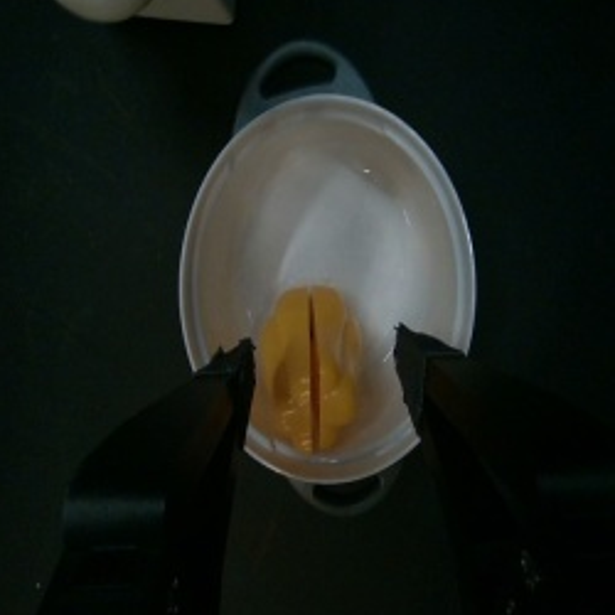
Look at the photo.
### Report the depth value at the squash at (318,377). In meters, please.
About 0.159 meters from the camera.

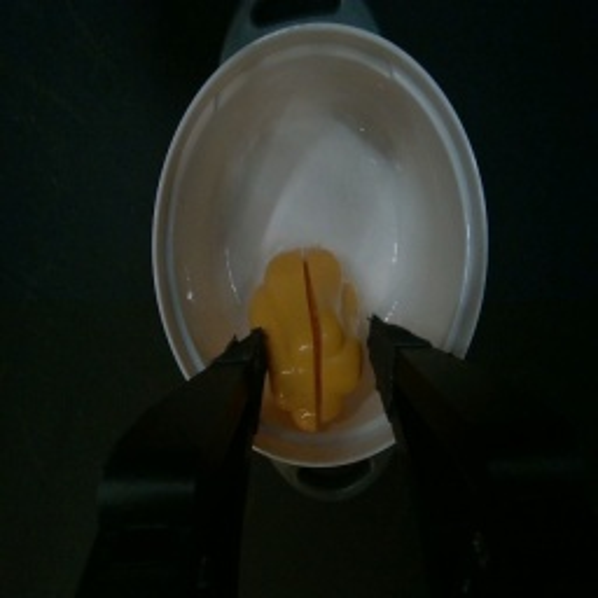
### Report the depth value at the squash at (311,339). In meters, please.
About 0.131 meters from the camera.

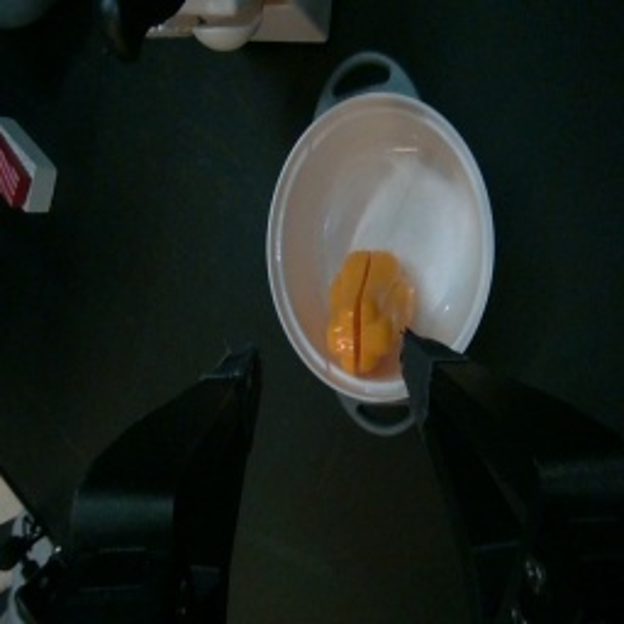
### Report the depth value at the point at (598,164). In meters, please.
About 0.202 meters from the camera.

